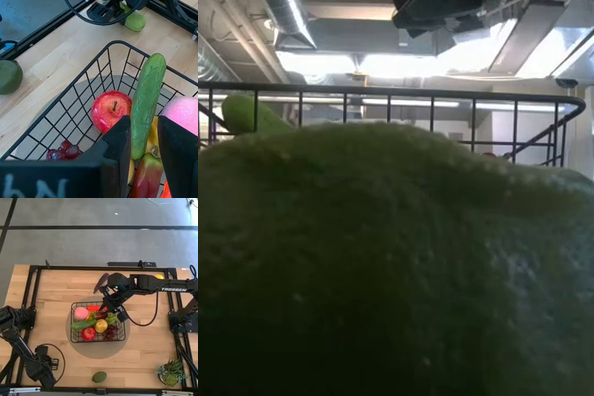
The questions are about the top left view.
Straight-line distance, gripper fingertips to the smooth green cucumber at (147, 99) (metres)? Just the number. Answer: 0.158
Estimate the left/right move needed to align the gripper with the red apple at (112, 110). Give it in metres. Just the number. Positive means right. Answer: -0.030
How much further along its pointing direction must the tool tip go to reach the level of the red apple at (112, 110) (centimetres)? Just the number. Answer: 17.4
